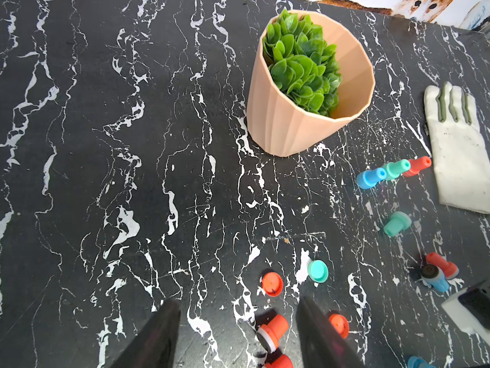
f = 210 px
1. If I poke the red cap @ column 339, row 320 on its left side, will it slide toward the centre of the photo?
no
2. Should a centred tool travel away from or towards the right side of the frame to grab the red cap @ column 339, row 320?
towards
